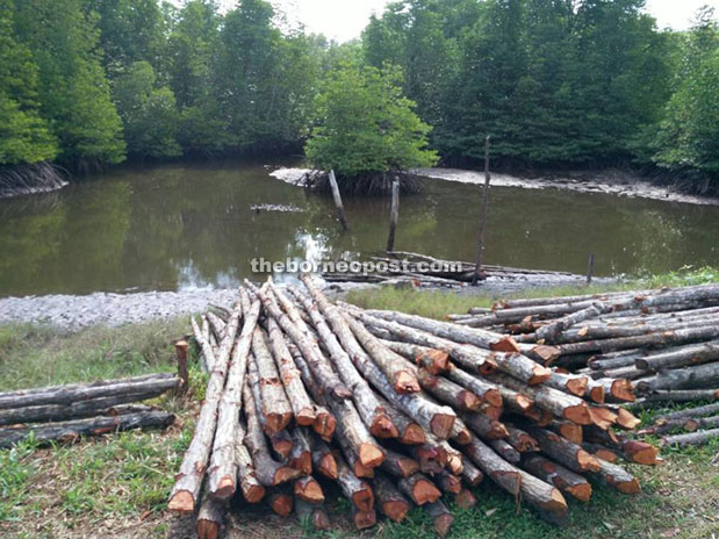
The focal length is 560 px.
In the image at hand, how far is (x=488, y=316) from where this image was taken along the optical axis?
6649 millimetres

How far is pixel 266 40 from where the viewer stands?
124 feet

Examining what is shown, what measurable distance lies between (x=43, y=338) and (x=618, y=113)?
31.1m

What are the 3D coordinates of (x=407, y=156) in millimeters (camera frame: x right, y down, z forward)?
(2075, -4937, 24304)

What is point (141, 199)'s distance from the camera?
24.4 m

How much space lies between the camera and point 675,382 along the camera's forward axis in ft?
17.4

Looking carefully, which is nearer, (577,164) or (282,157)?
(577,164)

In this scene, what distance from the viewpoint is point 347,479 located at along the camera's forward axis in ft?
12.6

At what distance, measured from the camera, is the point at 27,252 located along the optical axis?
15837 millimetres

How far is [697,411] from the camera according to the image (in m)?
5.14

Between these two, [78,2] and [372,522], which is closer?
[372,522]

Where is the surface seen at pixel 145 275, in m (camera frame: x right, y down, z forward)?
(-5.43, 0.16, 14.12)

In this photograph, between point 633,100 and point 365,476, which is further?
point 633,100

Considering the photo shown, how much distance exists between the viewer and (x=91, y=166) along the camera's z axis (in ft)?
98.6

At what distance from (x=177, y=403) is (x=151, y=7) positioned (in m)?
38.3

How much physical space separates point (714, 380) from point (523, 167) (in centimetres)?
2829

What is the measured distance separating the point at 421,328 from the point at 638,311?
2679 millimetres

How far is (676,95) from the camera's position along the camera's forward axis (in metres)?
25.4

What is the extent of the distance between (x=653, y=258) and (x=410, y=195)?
11499mm

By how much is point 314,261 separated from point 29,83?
1727 centimetres

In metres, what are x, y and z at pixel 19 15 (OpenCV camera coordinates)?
(-15.31, -11.42, 25.01)

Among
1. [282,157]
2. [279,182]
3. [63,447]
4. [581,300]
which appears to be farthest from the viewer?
[282,157]

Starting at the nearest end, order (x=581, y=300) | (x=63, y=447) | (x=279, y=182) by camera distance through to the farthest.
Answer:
(x=63, y=447) < (x=581, y=300) < (x=279, y=182)
